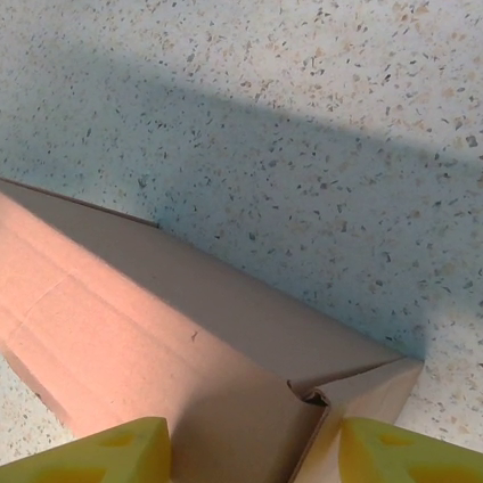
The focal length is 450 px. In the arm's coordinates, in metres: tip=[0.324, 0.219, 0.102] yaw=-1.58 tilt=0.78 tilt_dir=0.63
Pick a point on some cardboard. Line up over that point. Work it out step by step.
Cardboard: at (123, 325)
Where the gripper would land: (254, 439)
Error right in the image: about -0.033 m
Error up in the image: about 0.024 m
Image right, in the arm's axes = (cos(yaw), sin(yaw)) = (cos(-1.58), sin(-1.58)) = (-0.009, -1.000)
Image up, in the arm's axes = (-sin(yaw), cos(yaw)) = (1.000, -0.009)
Move = error right * image right + error up * image up = -0.033 * (-0.009, -1.000) + 0.024 * (1.000, -0.009) = (0.024, 0.033) m
Target = tip + move = (0.324, 0.219) + (0.024, 0.033) = (0.348, 0.252) m
Distance to move = sqrt(0.024^2 + 0.033^2) = 0.041 m
Lined up to begin with (within 0.02 m)? 0.041 >= 0.02, so no
